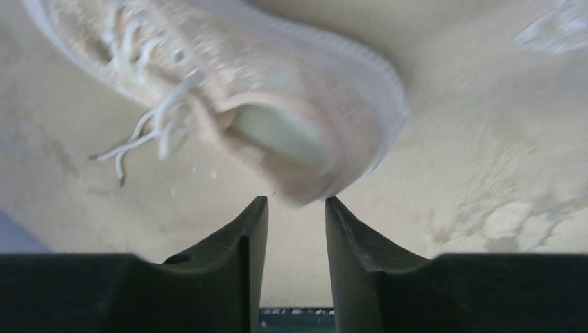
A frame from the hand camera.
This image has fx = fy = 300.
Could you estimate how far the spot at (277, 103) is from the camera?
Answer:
Looks like 13.4 cm.
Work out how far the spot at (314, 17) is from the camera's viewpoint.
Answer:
I'd say 18.3 cm.
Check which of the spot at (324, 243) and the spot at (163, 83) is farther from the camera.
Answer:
Looks like the spot at (324, 243).
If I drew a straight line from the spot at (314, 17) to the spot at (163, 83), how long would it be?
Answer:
It comes to 9.7 cm.
